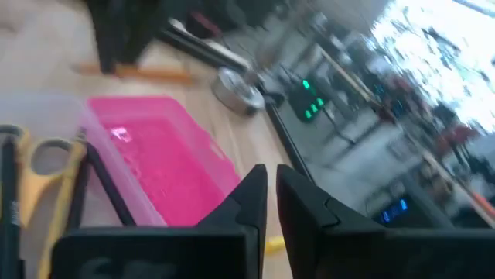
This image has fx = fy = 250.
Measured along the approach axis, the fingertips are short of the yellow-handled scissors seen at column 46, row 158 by 107 millimeters.
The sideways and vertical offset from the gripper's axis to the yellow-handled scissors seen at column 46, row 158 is 191 millimeters to the left and 39 millimeters down.
